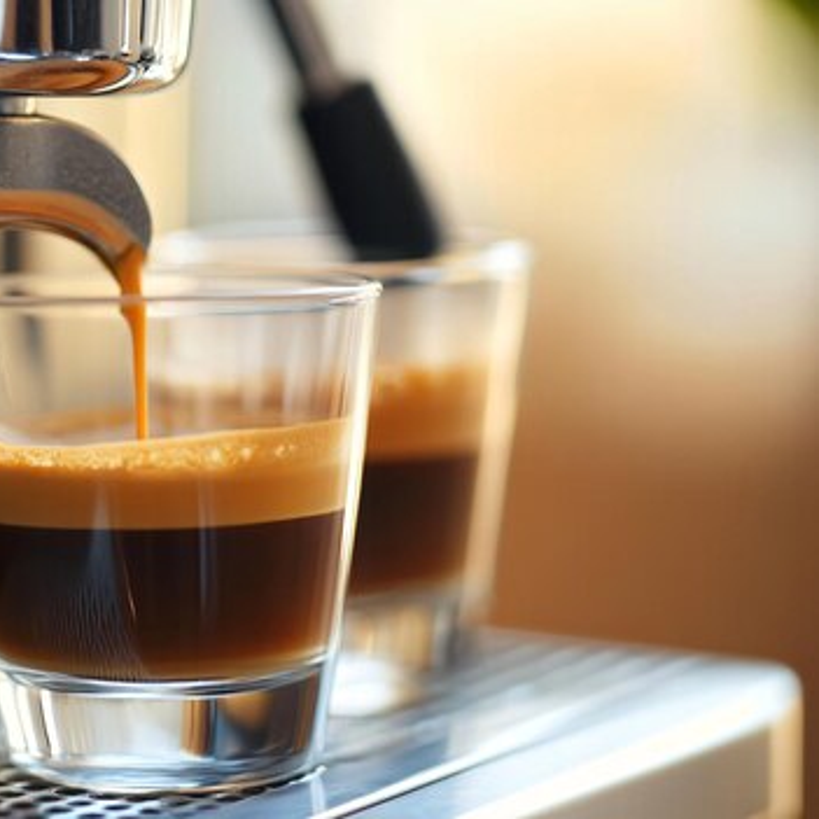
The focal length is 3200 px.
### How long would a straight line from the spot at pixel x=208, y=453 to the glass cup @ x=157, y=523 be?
The distance from the spot at pixel x=208, y=453 to the glass cup @ x=157, y=523 is 0.012 m.

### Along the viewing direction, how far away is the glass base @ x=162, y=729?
The glass base @ x=162, y=729 lies at roughly 0.438 m from the camera.

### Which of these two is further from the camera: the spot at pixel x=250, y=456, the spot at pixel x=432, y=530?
Out of the spot at pixel x=250, y=456 and the spot at pixel x=432, y=530, the one further from the camera is the spot at pixel x=432, y=530.

